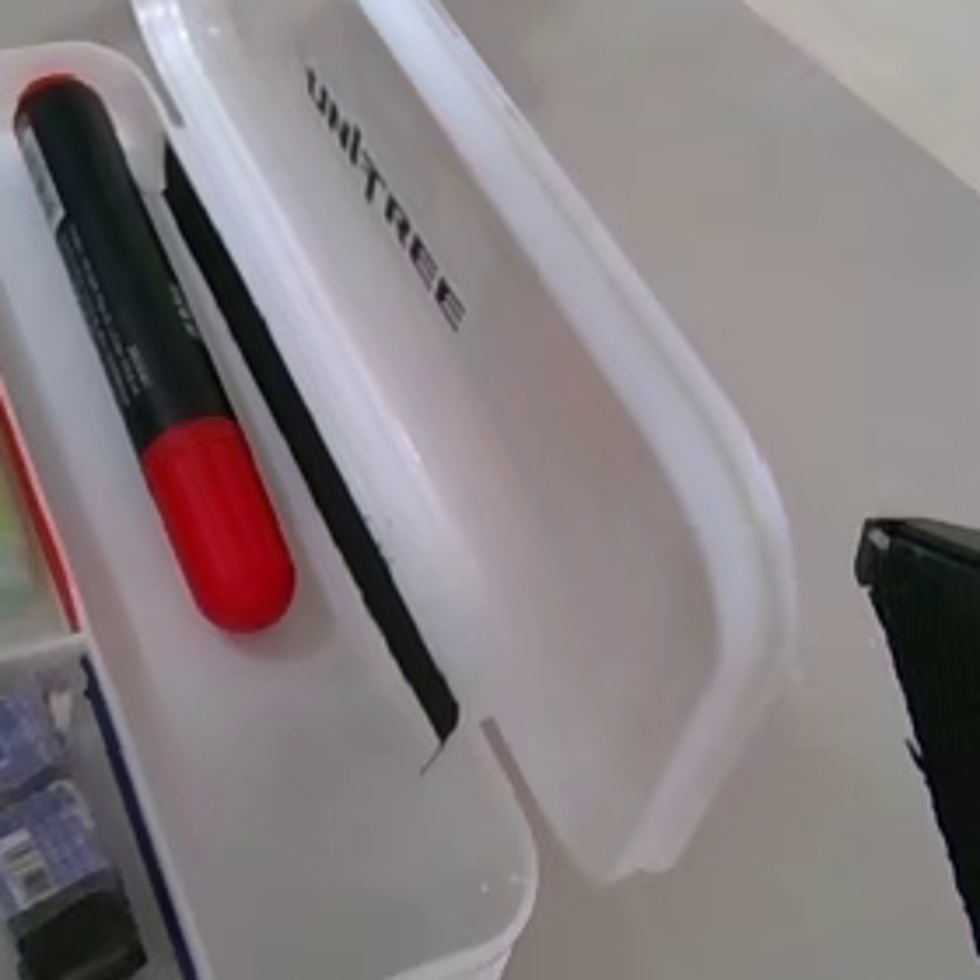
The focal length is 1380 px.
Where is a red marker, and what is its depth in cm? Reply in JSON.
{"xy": [201, 470], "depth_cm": 23.3}
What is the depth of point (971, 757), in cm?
8.7
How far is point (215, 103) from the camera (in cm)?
25.4
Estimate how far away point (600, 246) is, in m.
0.13
